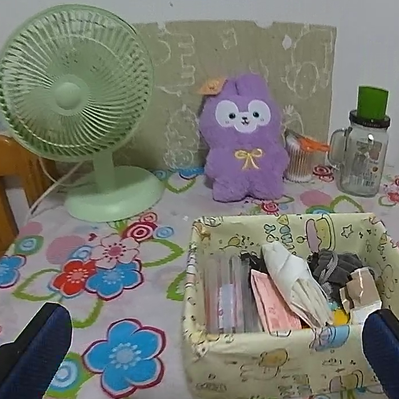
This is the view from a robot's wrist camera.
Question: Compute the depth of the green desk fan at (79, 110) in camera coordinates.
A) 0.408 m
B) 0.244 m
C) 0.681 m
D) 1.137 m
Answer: A

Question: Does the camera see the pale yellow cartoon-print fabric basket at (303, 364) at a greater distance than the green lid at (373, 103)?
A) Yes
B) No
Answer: B

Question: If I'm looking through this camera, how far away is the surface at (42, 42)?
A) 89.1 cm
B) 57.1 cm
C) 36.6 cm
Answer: C

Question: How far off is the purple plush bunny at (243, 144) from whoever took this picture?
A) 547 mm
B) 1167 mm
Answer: A

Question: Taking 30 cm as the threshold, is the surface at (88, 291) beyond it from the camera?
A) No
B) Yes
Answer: B

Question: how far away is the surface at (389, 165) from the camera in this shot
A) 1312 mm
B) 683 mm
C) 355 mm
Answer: B

